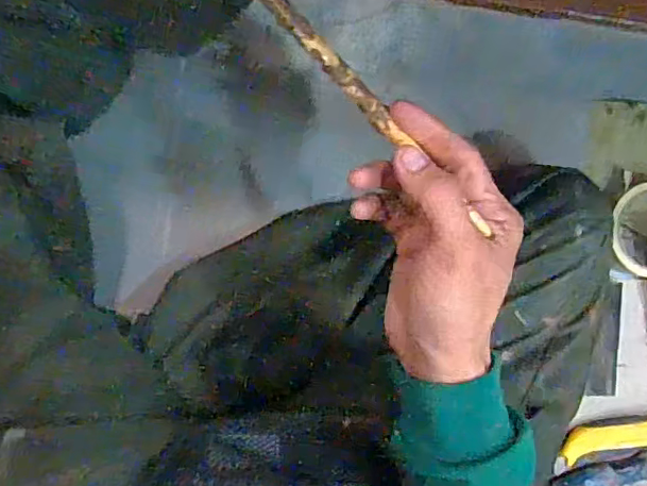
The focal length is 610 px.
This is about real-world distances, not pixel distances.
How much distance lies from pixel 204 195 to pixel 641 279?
1.447 ft

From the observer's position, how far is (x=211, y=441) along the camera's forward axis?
42.0 centimetres

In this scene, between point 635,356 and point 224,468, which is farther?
point 635,356

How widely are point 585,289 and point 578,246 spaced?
36mm

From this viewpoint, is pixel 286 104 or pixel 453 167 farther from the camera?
pixel 286 104

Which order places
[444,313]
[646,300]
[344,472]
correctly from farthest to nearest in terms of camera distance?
[646,300], [344,472], [444,313]

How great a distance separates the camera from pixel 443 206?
0.29 meters

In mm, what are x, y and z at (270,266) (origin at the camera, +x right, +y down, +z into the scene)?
(-45, 22, 547)

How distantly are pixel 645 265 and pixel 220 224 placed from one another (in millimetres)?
428

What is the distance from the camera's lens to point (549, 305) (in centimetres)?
46.1

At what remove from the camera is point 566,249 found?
46.4cm

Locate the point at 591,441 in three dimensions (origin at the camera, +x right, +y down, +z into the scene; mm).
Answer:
(268, 199, 571)

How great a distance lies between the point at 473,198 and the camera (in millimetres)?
308

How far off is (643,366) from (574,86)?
0.29 m

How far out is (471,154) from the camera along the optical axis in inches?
12.12

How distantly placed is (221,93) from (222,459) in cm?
32.9

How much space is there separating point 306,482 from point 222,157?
32.1 cm

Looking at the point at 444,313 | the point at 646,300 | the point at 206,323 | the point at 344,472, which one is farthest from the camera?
the point at 646,300

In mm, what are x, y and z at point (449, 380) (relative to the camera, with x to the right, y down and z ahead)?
(66, 72, 307)

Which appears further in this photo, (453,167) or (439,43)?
(439,43)

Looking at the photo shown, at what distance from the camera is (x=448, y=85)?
2.016ft

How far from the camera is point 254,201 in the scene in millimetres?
615

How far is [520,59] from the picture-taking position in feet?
1.94
